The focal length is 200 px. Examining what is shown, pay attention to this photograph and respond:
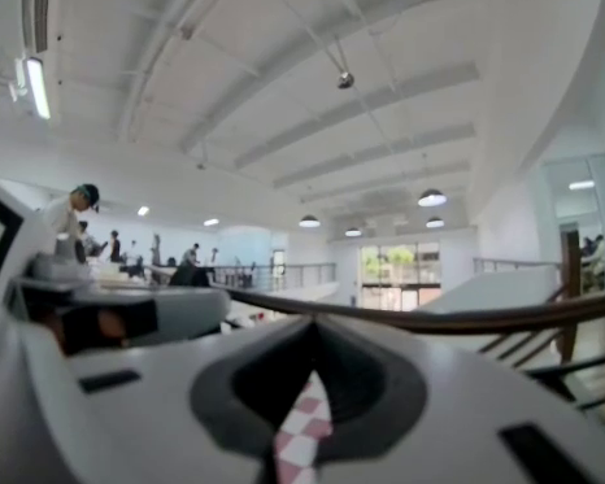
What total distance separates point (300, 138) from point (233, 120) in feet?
4.41

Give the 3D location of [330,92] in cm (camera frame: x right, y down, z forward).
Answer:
(42.2, -234.2, 254.3)

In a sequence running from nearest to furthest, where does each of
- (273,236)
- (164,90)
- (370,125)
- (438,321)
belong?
1. (438,321)
2. (164,90)
3. (370,125)
4. (273,236)

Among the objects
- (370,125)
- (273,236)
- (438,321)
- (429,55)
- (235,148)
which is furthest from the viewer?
(273,236)

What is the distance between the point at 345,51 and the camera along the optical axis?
1.76 metres

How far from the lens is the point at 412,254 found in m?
5.39

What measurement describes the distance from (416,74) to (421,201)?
7.293 feet

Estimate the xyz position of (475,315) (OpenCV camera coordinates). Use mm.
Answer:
(506, 232, 445)

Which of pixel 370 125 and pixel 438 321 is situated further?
pixel 370 125

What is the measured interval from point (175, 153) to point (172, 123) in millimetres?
854

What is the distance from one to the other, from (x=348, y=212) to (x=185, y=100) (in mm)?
5205

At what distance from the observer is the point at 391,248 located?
567.3 centimetres

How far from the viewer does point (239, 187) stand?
5128mm

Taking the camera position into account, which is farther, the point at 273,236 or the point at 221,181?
the point at 273,236

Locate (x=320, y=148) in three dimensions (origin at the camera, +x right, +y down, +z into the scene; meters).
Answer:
(0.390, -2.132, 4.132)

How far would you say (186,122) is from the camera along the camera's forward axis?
2999mm

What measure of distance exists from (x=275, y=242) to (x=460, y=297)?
4.88 meters

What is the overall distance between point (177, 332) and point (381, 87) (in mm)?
3548

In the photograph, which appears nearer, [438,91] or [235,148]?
[438,91]

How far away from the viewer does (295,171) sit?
5313 mm

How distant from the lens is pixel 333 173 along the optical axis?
4.96 meters

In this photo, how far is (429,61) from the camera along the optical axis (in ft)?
5.52

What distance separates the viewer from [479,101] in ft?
6.73
